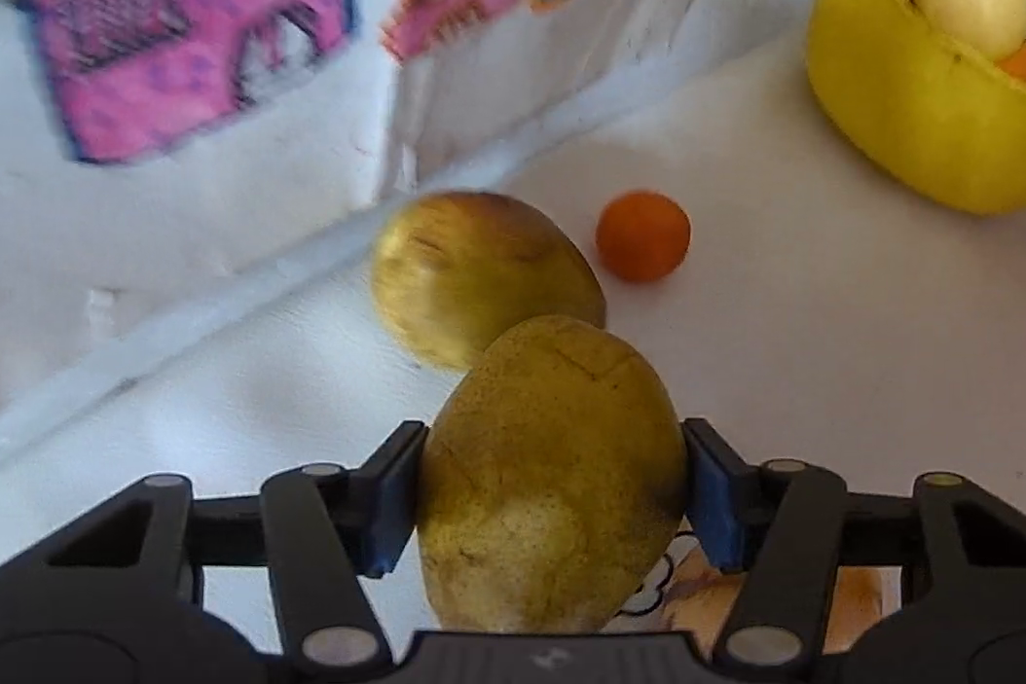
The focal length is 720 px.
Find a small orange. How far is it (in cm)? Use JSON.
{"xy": [644, 231], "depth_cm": 24.2}
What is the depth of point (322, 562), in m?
0.076
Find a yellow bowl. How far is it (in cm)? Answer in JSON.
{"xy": [985, 143], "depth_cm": 28.5}
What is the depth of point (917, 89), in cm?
28.8
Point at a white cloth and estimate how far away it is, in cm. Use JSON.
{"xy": [866, 332], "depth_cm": 26.5}
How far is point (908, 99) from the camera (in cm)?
29.6
